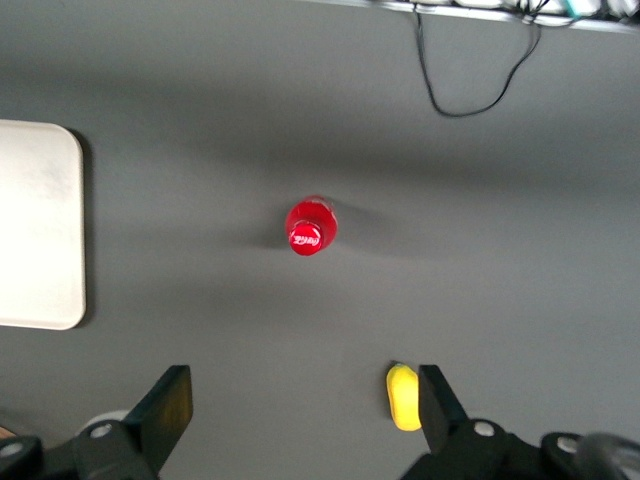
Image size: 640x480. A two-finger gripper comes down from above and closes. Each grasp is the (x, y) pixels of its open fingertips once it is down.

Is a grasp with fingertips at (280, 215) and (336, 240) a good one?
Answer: Yes

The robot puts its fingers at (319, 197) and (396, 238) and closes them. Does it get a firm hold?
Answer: No

